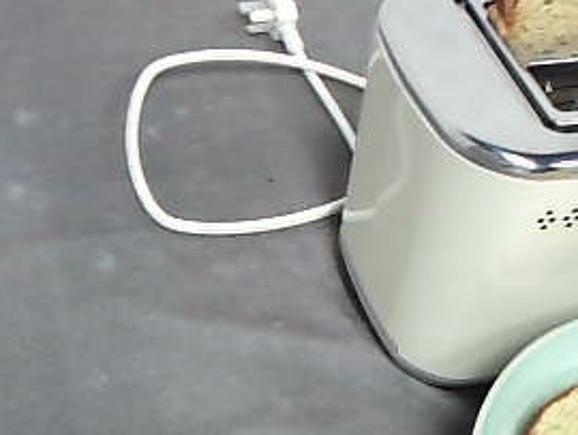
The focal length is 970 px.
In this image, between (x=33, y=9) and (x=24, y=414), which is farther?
(x=33, y=9)

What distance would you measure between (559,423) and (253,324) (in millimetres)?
188

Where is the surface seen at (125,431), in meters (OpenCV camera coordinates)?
(-0.086, 0.112, 0.511)

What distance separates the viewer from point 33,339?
55.0 centimetres

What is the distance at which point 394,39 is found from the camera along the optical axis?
0.476 meters

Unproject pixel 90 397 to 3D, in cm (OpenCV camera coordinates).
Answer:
(-10.5, 9.6, 52.4)

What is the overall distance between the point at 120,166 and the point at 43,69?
0.112m

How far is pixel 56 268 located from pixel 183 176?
11.1 cm

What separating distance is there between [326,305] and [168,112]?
0.656ft

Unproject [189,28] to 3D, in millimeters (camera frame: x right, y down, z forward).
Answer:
(-74, -141, 774)

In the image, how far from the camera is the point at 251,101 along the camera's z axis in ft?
2.358

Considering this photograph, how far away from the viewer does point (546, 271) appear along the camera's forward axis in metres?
0.468

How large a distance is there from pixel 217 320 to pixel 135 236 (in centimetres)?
8.2

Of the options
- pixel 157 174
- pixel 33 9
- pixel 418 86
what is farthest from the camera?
pixel 33 9

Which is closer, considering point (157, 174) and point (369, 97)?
point (369, 97)

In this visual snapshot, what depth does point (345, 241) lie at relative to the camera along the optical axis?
58.9cm

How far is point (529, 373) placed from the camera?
1.617 feet

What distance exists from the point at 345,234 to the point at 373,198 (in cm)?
6.5

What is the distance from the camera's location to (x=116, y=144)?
67.2 cm

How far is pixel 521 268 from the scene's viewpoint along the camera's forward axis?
46.4cm

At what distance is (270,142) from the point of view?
0.690 metres

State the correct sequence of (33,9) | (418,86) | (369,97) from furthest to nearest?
(33,9)
(369,97)
(418,86)
